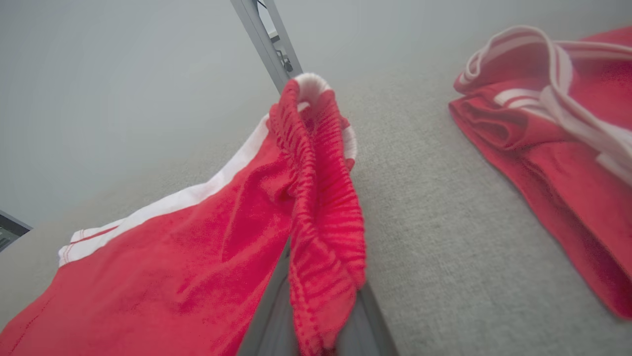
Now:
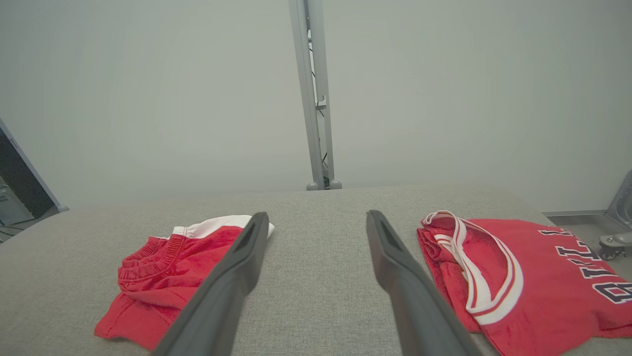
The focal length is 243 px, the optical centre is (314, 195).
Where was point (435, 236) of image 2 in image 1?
[499, 98]
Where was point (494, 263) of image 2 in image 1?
out of view
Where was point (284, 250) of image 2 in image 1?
hidden
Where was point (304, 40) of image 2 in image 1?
out of view
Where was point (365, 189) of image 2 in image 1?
[345, 81]
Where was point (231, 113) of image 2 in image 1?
[147, 49]
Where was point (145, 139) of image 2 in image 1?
[70, 125]
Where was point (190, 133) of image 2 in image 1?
[113, 97]
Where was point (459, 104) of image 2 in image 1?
out of view
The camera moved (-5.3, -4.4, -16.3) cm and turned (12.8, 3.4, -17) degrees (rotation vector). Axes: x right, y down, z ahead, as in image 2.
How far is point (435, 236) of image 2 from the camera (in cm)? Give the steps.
In image 1: (499, 98)
Lens distortion: small
Without the rotation = (499, 98) rotated by (-12.8, -3.4, 17) degrees = (482, 209)
Parallax in x = 482 - 435 = 47 px
Pixels from centre = 482 - 314 = 168 px
Depth = (focal length * move right - pixels from centre * move ahead) / parallax = (243 * (-5.3) - 168 * (-16.3)) / 47 = (-1287.9 - (-2738.4)) / 47 = 1450.5 / 47 = 30.9 cm
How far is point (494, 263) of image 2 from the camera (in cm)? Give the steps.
In image 1: out of view, so can't triangulate
Depth ~ 26.5 cm
